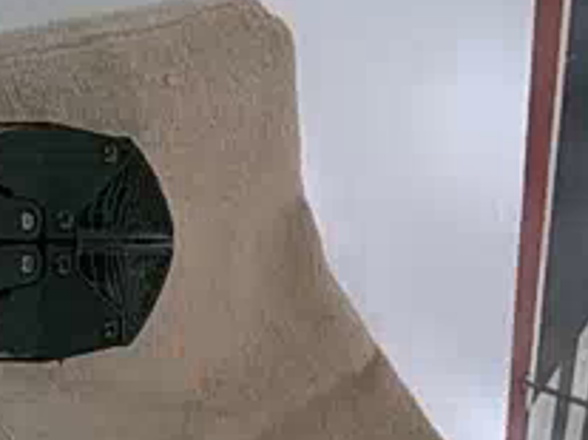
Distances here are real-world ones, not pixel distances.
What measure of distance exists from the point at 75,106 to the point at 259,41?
8.5 cm

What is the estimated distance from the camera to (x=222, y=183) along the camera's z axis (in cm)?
25.7

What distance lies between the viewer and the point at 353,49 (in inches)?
13.25

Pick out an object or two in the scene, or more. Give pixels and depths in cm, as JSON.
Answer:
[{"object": "towel", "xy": [245, 288], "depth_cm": 29.7}]

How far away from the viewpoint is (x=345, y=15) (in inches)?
12.80

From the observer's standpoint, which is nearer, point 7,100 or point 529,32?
point 7,100

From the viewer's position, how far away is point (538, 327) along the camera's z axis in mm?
3542

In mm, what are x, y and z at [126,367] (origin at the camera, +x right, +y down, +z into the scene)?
(-68, 61, 264)

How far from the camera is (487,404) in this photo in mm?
626

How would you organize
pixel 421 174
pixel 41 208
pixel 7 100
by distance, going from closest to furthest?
pixel 41 208, pixel 7 100, pixel 421 174

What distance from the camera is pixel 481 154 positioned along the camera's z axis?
486mm

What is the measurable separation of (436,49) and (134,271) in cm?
28.0

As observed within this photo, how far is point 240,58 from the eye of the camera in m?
0.269

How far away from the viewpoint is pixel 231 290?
0.959 ft

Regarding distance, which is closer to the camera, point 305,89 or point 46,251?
point 46,251

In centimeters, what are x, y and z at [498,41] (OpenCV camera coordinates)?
(16.0, -14.0, 46.7)

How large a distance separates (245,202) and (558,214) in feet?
11.602

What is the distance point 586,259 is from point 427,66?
419.5cm
